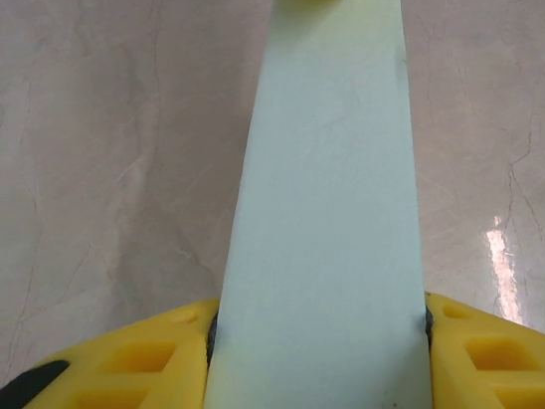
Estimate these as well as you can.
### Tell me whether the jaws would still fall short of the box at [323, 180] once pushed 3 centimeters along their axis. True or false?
False

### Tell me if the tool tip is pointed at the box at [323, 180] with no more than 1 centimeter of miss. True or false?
False

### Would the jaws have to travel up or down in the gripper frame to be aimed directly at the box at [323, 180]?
Up

